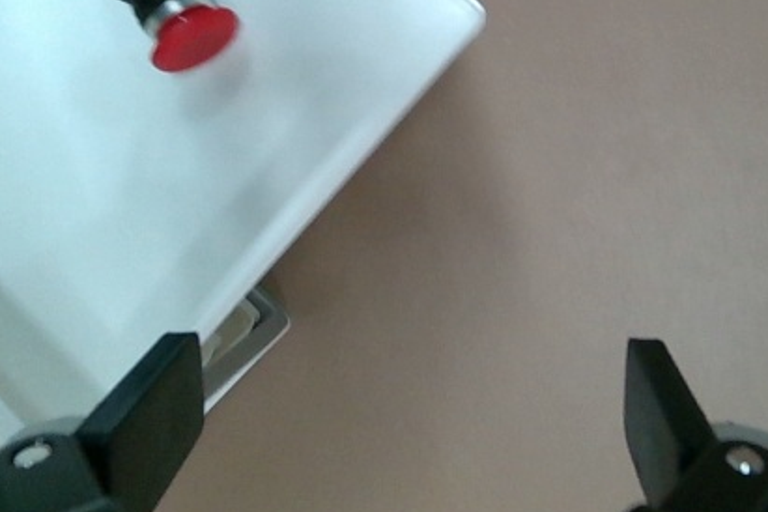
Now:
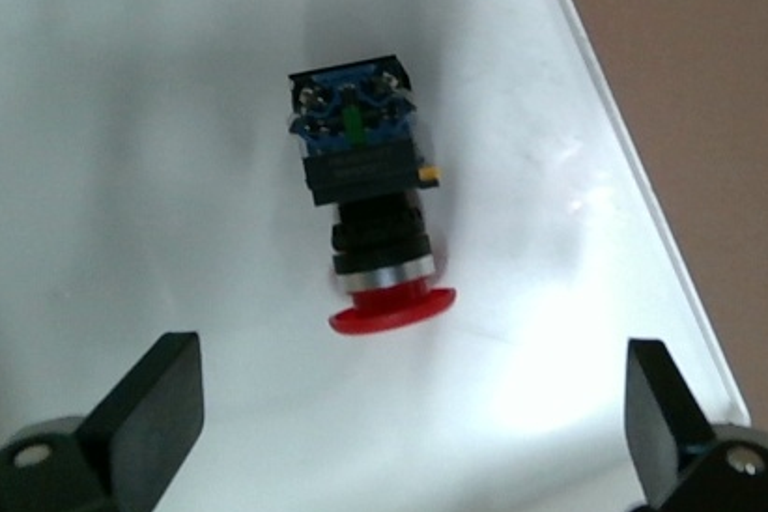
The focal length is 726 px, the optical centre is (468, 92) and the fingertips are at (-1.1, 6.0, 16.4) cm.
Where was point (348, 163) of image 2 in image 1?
out of view
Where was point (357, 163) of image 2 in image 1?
out of view
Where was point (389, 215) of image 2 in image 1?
out of view
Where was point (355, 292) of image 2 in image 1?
[156, 32]
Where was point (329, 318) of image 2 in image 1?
[151, 60]
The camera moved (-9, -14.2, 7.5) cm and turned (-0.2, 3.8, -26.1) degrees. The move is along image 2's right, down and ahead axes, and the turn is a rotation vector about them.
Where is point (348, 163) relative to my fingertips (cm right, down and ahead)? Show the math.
In image 1: out of view, so can't triangulate
Depth ≈ 21.3 cm
Right of the camera = (x − centre x) × depth ÷ focal length = (348 − 468) × 21.3 ÷ 726 = -3.5 cm
Down from the camera = (y − centre y) × depth ÷ focal length = (163 − 92) × 21.3 ÷ 726 = 2.1 cm
From the fingertips = (right, down, depth) − fingertips = (-3.5, 2.1, 21.3) − (-1.1, 6.0, 16.4) = (-2.4, -3.9, 4.9) cm
Would closing now pinch that exact spot? no
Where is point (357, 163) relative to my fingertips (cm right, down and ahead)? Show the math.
In image 1: out of view, so can't triangulate
Depth ≈ 21.3 cm
Right of the camera = (x − centre x) × depth ÷ focal length = (357 − 468) × 21.3 ÷ 726 = -3.3 cm
Down from the camera = (y − centre y) × depth ÷ focal length = (163 − 92) × 21.3 ÷ 726 = 2.1 cm
From the fingertips = (right, down, depth) − fingertips = (-3.3, 2.1, 21.3) − (-1.1, 6.0, 16.4) = (-2.2, -3.9, 4.9) cm
Would closing now pinch that exact spot? no
